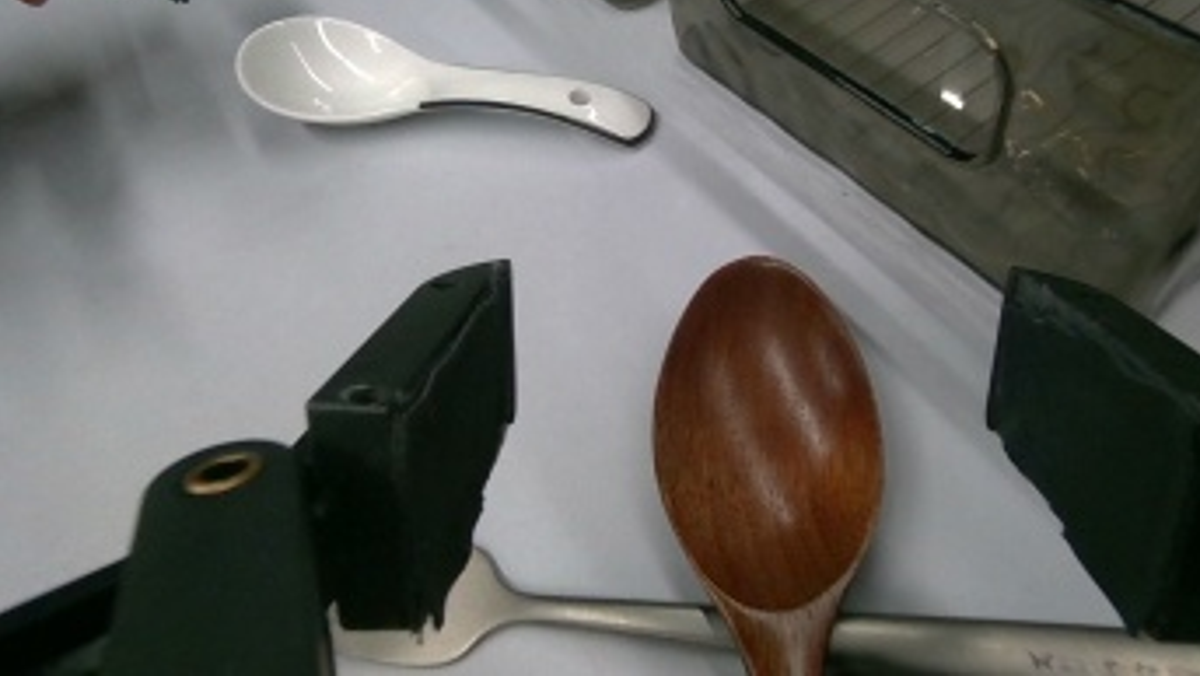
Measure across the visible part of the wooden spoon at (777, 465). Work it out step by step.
True size ≈ 4.1 cm
Edge pixels: (655, 465), (883, 465)
Size in the image = 883 - 655 = 228 px
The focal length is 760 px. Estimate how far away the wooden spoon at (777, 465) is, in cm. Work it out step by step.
Distance from the camera = focal length * true size / size in the image = 760 * 4.1 / 228 = 13.7 cm
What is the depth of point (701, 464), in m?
0.135
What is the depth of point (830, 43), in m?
0.214
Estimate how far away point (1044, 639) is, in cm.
12.2
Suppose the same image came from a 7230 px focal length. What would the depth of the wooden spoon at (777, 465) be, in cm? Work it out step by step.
Distance from the camera = focal length * true size / size in the image = 7230 * 4.1 / 228 = 130.0 cm
